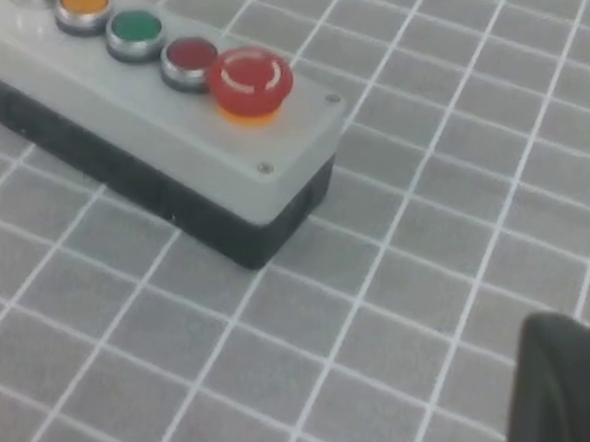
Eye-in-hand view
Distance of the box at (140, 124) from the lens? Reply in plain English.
The depth is 17.3 inches.
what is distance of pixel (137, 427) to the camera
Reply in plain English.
Approximately 15.8 inches.
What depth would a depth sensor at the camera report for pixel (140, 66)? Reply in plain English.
Estimated at 17.8 inches.
